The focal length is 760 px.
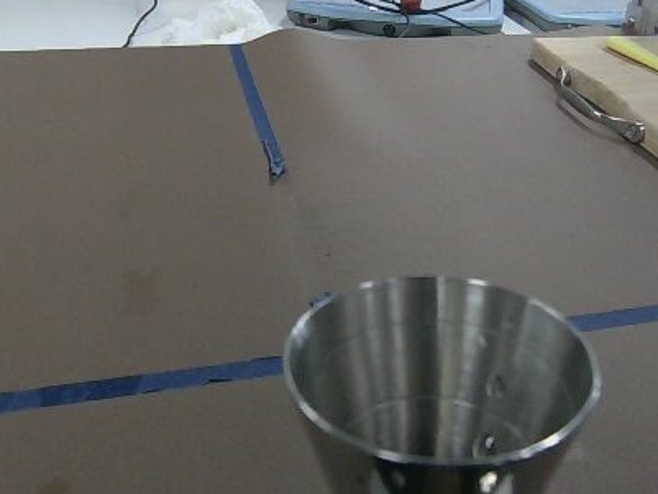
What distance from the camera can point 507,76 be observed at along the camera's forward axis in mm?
584

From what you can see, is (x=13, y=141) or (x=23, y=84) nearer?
(x=13, y=141)

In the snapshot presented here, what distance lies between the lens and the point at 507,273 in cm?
35.1

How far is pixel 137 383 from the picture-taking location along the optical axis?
11.31 inches

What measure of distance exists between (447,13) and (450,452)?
90.2 cm

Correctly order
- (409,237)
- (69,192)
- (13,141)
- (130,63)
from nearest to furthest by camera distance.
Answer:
(409,237)
(69,192)
(13,141)
(130,63)

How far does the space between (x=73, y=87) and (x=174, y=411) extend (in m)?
0.339

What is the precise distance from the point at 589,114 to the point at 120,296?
331mm

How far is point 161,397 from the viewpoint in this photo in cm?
28.1

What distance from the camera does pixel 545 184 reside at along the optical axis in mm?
430

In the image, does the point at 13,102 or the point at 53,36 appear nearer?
the point at 13,102

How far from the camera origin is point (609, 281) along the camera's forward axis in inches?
13.68

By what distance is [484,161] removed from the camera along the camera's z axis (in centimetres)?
45.4

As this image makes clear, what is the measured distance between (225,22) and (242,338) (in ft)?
2.319

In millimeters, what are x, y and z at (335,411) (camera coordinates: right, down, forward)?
(2, 38, 182)

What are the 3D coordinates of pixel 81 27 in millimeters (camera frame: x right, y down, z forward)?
(-327, -291, 1010)

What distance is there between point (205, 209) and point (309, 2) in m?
0.719

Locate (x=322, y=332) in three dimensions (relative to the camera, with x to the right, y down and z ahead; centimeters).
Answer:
(-0.1, 2.0, 18.2)

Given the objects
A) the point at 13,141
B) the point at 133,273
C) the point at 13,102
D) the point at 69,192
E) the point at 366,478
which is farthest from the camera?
the point at 13,102

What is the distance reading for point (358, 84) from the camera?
56.1cm

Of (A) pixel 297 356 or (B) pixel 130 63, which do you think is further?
(B) pixel 130 63

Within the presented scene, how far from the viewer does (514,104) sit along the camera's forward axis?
53.3 cm

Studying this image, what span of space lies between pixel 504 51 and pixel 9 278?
450mm
